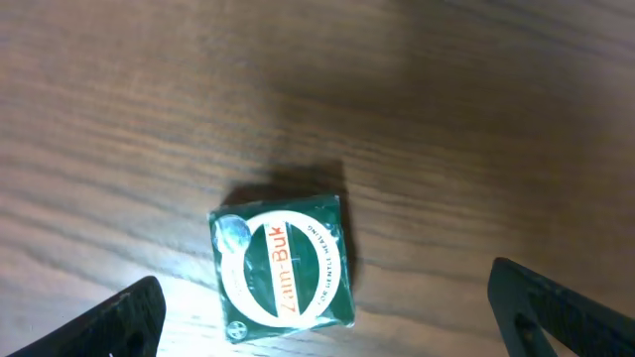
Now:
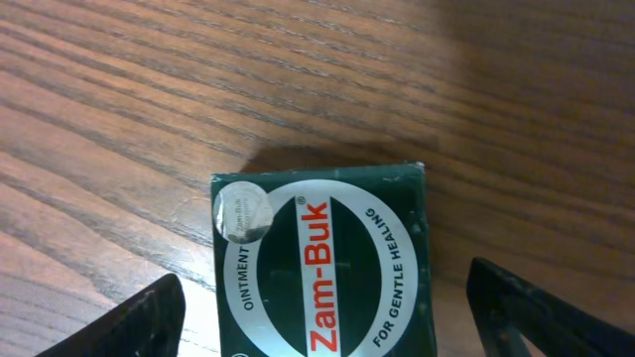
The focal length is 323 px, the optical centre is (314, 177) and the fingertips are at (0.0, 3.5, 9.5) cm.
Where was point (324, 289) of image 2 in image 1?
[286, 276]
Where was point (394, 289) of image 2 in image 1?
[327, 271]
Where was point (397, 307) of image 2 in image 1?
[329, 282]
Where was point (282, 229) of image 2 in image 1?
[257, 242]
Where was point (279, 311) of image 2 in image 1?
[259, 293]
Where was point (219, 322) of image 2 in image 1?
[222, 305]
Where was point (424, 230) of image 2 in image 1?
[341, 236]
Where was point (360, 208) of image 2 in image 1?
[303, 226]
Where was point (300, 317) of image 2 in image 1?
[272, 295]
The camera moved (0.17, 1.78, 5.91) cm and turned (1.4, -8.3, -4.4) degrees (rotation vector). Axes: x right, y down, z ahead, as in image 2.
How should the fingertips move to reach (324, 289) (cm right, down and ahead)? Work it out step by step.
In image 1: (286, 276)
Lens distortion: small
Without the rotation = (286, 276) rotated by (-1.4, 8.3, 4.4) degrees = (325, 284)
Shift in y = 284 - 289 = -5 px, too small to triangulate
Depth ≈ 9.0 cm
Right of the camera = (x - centre x) * depth / focal length = (324 - 314) * 9.0 / 323 = 0.3 cm
Down from the camera = (y - centre y) * depth / focal length = (289 - 177) * 9.0 / 323 = 3.1 cm
Offset = (right, down, depth) - fingertips = (0.3, 3.1, 9.0) - (0.0, 3.5, 9.5) = (0.3, -0.4, -0.5) cm
Between the fingers? yes
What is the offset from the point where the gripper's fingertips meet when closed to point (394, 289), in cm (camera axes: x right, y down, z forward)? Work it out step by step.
In image 1: (327, 271)
Lens distortion: small
Without the rotation = (327, 271) rotated by (-1.4, 8.3, 4.4) degrees = (367, 284)
Shift in x = 367 - 394 = -27 px
Pixels from centre = 367 - 314 = 53 px
Depth = (focal length * move right - pixels from centre * move ahead) / shift = (323 * 0.17 - 53 * 5.91) / (-27) = (54.91 - 313.23) / (-27) = -258.32 / (-27) = 9.6 cm
Right of the camera = (x - centre x) * depth / focal length = (394 - 314) * 9.6 / 323 = 2.4 cm
Down from the camera = (y - centre y) * depth / focal length = (289 - 177) * 9.6 / 323 = 3.3 cm
Offset = (right, down, depth) - fingertips = (2.4, 3.3, 9.6) - (0.0, 3.5, 9.5) = (2.4, -0.2, 0.1) cm
Between the fingers? maybe
